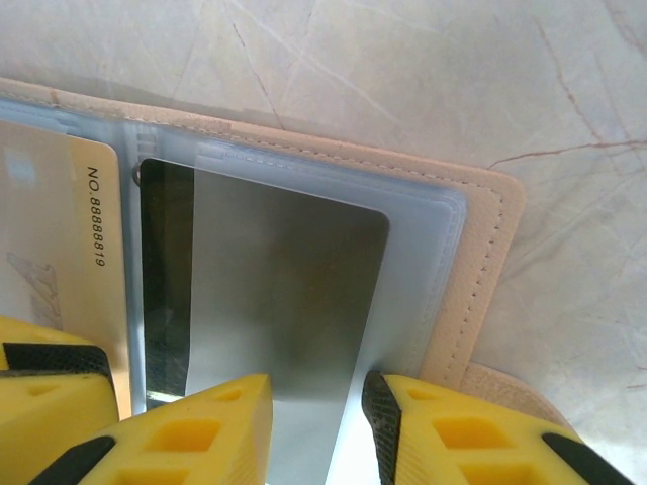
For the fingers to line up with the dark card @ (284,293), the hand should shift 0.9 centimeters to the left.
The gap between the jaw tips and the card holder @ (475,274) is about 4.4 centimeters.
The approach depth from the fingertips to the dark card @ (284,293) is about 0.7 centimeters.
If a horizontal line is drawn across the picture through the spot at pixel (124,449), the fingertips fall above it.
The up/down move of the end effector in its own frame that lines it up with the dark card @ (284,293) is 2.3 centimeters up.
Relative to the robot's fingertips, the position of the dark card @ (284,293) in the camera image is higher.
